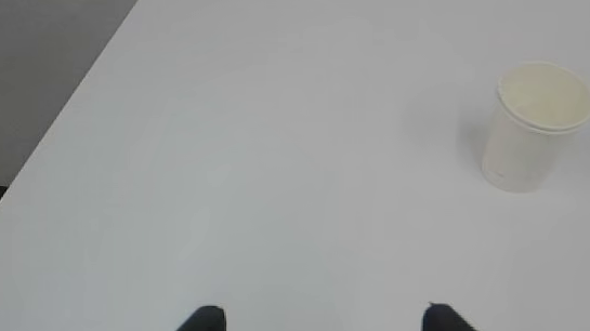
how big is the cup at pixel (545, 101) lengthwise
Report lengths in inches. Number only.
4.0
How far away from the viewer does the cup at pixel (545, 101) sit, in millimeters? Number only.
430
